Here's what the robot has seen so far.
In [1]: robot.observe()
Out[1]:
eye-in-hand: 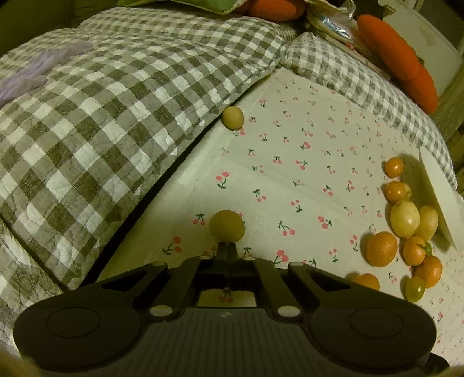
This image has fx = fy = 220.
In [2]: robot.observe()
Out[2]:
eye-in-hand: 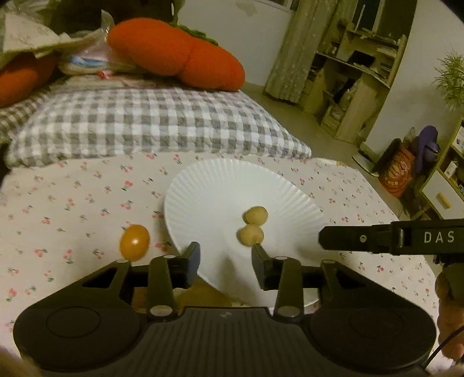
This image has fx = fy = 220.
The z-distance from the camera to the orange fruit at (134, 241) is 196 mm.
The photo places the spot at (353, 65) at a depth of 1340 mm.
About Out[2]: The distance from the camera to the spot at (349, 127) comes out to 1654 mm.
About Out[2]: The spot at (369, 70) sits 1221 mm from the camera.
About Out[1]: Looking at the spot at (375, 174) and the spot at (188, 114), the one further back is the spot at (375, 174).
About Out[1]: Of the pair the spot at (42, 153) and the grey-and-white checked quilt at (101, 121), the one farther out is the grey-and-white checked quilt at (101, 121).
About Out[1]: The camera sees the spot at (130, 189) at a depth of 155 mm.
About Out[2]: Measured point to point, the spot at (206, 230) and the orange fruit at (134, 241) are 75 mm apart.
